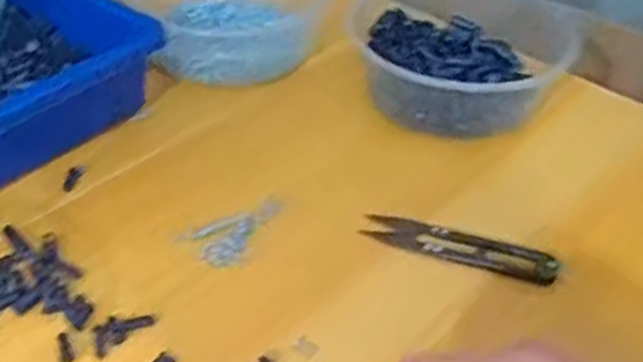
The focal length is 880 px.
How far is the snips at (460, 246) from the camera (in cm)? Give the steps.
Opposite edges: (363, 228), (558, 277)
True size: about 10.6 cm
Size in the image = sqrt((558 - 363)^2 + (277 - 228)^2) = 201 px
Depth = focal length * true size / size in the image = 880 * 10.6 / 201 = 46.4 cm
